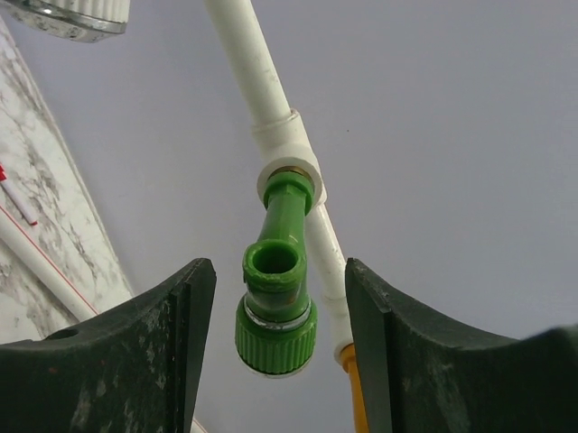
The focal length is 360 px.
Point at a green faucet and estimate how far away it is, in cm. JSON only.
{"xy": [278, 298], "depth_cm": 11.3}
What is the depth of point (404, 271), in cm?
66.4
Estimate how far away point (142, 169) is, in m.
0.658
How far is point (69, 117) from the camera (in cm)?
64.4
